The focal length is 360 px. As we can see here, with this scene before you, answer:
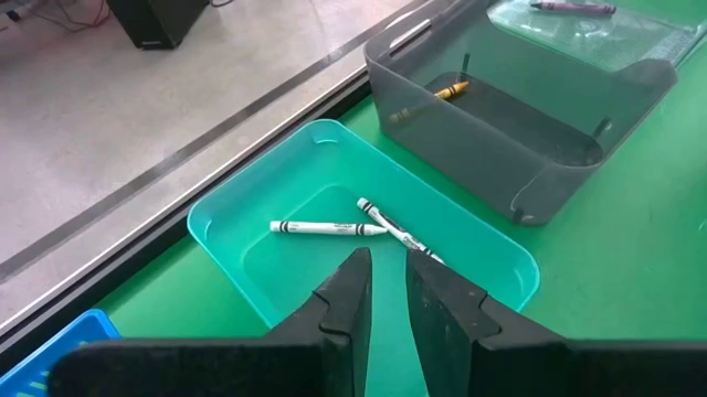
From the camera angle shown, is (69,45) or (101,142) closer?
(101,142)

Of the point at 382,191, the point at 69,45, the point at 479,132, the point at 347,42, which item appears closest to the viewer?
the point at 479,132

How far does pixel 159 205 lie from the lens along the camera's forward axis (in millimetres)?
1409

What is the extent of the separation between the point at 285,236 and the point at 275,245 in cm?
1.0

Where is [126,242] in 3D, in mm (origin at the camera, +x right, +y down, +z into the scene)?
(-183, 32, 282)

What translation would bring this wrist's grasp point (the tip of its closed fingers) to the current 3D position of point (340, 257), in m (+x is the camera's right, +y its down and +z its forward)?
(-0.022, 0.024, 0.164)

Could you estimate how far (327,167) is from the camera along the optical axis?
0.968 ft

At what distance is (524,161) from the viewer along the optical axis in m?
0.23

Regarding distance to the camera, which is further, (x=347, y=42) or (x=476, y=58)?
(x=347, y=42)

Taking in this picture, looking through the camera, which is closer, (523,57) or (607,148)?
(607,148)

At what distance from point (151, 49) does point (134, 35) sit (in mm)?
106

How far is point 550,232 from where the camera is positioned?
0.27m

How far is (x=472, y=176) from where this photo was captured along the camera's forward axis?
0.28m

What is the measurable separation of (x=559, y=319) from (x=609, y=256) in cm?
6.5

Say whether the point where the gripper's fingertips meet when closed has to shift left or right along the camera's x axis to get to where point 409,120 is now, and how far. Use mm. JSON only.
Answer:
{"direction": "right", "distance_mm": 33}

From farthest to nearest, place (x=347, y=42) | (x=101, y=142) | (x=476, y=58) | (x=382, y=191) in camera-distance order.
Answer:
1. (x=347, y=42)
2. (x=101, y=142)
3. (x=476, y=58)
4. (x=382, y=191)

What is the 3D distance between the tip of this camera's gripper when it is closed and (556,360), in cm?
7.1

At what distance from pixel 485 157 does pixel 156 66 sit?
2.25 m

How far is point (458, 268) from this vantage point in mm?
255

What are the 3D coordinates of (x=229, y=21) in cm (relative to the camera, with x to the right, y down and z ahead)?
(-79.0, -111.8, 220.0)

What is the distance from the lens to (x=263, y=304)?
0.26 m

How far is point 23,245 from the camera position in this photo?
4.461ft

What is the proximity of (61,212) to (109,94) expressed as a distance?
76.5cm

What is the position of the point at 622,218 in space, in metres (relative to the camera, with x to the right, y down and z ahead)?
(0.204, 0.013, 0.272)

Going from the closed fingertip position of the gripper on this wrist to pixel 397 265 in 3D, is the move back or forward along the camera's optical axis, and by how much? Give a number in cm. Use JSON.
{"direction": "forward", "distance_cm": 15.6}

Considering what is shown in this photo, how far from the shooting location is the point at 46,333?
0.26m

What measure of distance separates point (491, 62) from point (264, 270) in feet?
0.95
